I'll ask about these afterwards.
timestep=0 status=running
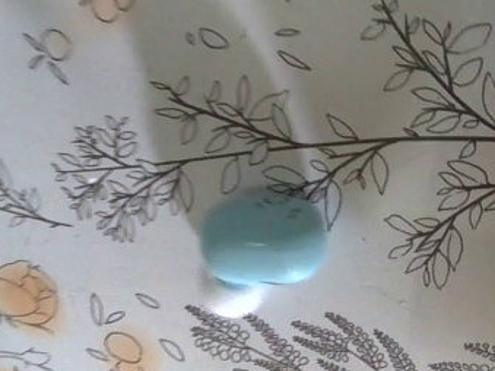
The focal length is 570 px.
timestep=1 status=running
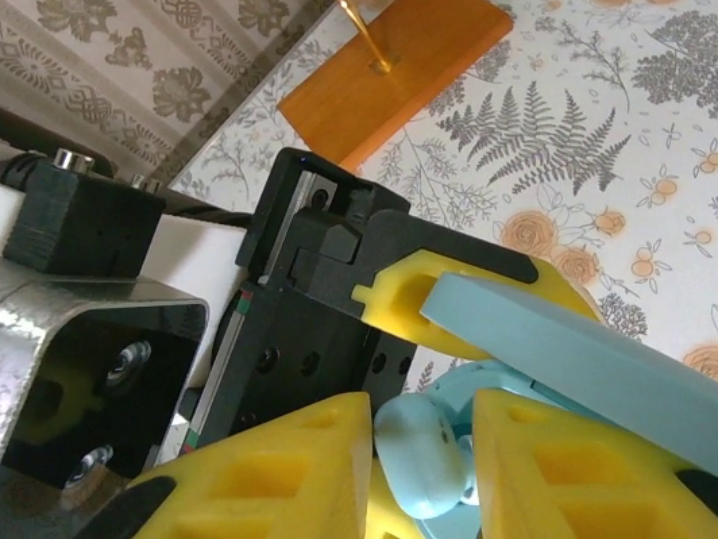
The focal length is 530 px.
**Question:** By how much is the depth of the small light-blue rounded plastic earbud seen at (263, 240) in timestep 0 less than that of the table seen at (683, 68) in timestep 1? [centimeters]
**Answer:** 29.4 centimeters

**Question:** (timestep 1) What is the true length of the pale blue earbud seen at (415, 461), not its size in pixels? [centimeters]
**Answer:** 2.2 centimeters

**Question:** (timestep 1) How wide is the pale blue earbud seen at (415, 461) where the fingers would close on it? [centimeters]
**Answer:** 1.5 centimeters

